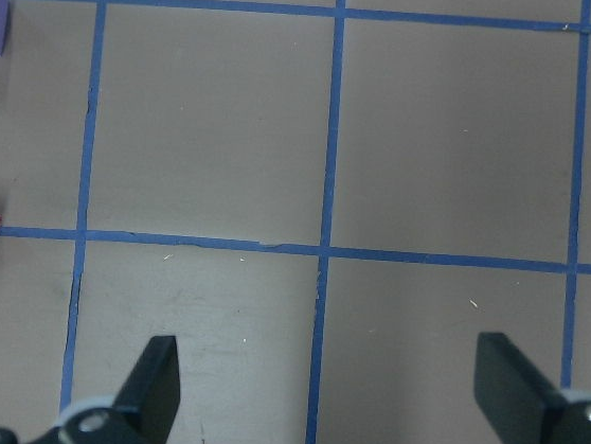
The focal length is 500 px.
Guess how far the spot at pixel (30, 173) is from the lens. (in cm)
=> about 48.6 centimetres
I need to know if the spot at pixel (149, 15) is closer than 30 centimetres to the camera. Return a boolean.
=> false
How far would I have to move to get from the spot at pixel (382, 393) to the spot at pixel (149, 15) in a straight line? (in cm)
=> about 43.6 centimetres
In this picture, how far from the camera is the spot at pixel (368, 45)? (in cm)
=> about 49.1 centimetres
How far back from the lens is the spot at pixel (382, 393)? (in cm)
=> about 47.3 centimetres
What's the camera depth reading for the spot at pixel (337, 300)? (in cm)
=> about 47.8 centimetres
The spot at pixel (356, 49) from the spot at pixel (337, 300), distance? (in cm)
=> about 24.7 centimetres
